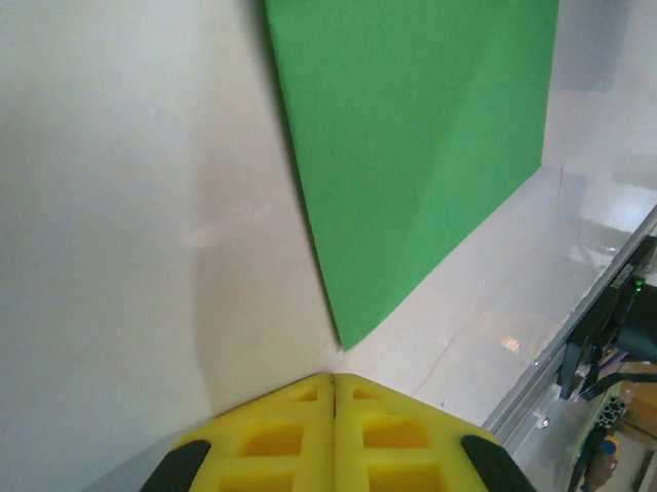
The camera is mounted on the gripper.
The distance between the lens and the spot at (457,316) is 133 millimetres.
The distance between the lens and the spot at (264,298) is 72 millimetres.
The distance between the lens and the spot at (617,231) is 280 millimetres.
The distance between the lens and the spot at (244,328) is 71 millimetres.
